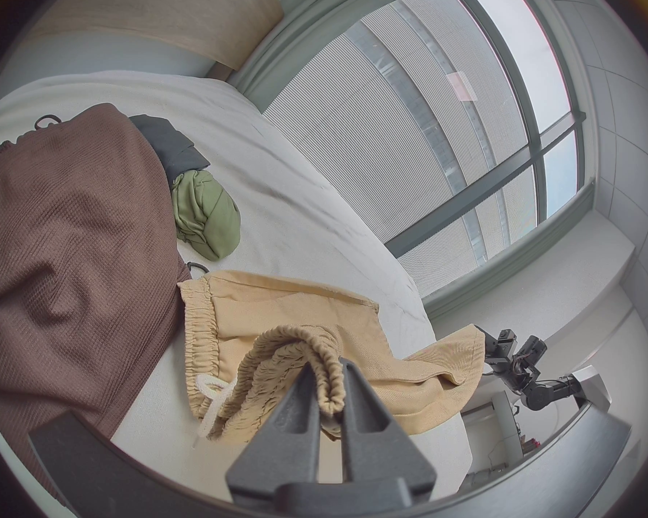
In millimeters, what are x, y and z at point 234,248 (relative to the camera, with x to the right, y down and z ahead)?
(-124, -15, 244)

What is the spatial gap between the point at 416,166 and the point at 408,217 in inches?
16.00

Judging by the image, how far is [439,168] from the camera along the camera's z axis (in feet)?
3.76

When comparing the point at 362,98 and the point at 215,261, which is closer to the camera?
the point at 215,261

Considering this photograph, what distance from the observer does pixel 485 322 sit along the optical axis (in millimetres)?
1489

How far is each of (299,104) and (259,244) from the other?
3.372 ft

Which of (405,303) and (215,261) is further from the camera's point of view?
(405,303)

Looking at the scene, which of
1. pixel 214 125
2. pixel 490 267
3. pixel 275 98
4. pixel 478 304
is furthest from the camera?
pixel 478 304

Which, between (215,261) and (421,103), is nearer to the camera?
(215,261)

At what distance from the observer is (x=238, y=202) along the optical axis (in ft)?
1.04

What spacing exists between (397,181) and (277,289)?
1266 mm

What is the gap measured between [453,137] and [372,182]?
0.68 meters

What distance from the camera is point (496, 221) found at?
1271 millimetres

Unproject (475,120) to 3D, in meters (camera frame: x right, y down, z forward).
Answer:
(1.061, -0.979, 0.899)

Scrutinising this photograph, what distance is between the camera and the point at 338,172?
1.16m

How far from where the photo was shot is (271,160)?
0.54 metres

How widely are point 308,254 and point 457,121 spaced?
1413mm

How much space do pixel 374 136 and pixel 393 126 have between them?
13.7 cm

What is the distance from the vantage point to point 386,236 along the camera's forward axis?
4.980 ft

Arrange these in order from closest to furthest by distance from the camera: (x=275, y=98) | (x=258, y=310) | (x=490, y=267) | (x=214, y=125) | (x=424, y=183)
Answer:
(x=258, y=310), (x=214, y=125), (x=275, y=98), (x=424, y=183), (x=490, y=267)

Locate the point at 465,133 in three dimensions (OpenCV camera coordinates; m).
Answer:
(0.983, -0.889, 0.967)

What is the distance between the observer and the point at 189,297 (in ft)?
0.50

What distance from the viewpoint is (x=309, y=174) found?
2.620ft
